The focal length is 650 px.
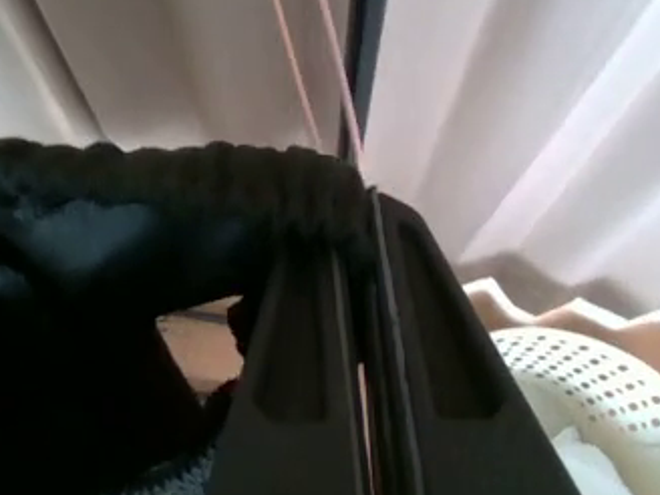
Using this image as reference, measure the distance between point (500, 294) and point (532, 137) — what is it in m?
0.59

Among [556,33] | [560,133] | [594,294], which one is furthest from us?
[594,294]

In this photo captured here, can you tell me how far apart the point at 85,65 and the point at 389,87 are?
39.1 centimetres

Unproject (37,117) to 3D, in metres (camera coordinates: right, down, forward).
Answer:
(-0.438, -0.194, 0.958)

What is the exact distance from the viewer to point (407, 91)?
796 millimetres

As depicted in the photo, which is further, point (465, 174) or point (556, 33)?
point (465, 174)

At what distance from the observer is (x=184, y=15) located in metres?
0.72

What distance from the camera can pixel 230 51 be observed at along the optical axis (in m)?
0.78

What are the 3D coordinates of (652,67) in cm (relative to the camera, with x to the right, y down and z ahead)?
(32.5, -18.1, 66.6)

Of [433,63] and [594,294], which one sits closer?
[433,63]

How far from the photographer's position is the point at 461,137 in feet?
2.85

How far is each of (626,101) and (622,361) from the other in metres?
0.50

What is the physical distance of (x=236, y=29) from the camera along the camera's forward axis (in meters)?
0.74

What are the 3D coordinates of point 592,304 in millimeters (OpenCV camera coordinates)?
(515, 113, 1303)

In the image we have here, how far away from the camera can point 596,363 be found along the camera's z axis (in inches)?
43.42

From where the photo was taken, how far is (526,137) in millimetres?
817

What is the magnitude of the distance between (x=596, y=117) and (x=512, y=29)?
17.0cm

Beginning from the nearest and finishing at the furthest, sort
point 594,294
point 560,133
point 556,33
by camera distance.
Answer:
point 556,33, point 560,133, point 594,294

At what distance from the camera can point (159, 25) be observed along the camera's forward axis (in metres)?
0.74

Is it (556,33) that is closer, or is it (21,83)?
(556,33)

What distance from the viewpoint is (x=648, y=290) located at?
1202 mm

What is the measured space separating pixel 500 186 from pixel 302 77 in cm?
32.5

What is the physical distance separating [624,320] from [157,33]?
1.09 m
